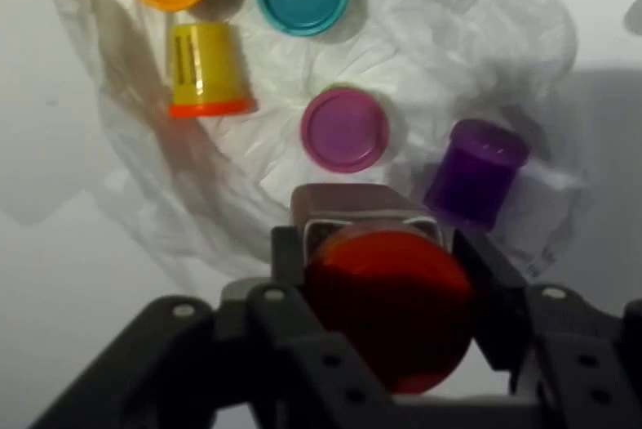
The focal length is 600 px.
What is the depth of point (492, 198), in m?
0.357
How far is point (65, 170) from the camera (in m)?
0.460
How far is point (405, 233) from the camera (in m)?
0.150
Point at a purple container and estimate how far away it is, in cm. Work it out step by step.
Pixel: (486, 155)
Endpoints: (454, 226), (498, 126)
Span in pixels = sqrt((498 - 454)^2 + (226 - 126)^2) = 109 px
True span: about 6.5 cm
Distance = focal length * true span / span in pixels = 600 * 6.5 / 109 = 35.8 cm
